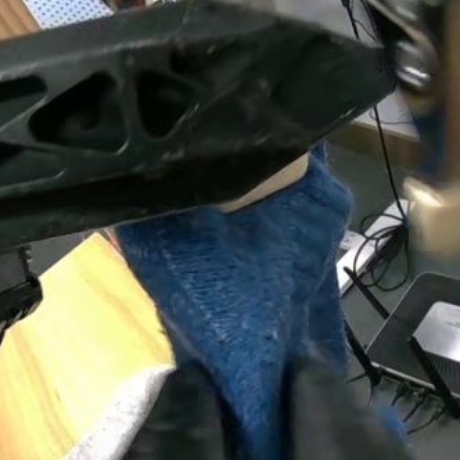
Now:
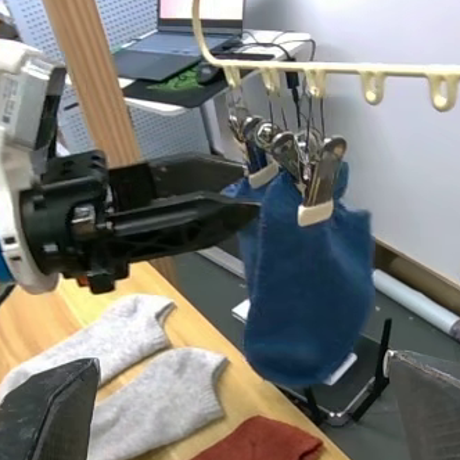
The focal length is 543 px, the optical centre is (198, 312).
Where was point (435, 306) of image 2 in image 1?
out of view
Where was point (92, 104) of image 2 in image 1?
hidden
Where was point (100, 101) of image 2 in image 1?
hidden
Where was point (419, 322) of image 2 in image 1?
out of view
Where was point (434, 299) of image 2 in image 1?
out of view
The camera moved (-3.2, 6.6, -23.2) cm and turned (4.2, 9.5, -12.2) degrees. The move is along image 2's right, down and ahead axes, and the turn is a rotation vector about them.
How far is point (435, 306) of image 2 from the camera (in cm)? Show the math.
Same point in image 1: out of view, so can't triangulate
Depth ~ 125.2 cm
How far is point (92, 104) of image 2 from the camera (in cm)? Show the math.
Same point in image 1: hidden, so can't triangulate
Depth ~ 56.0 cm
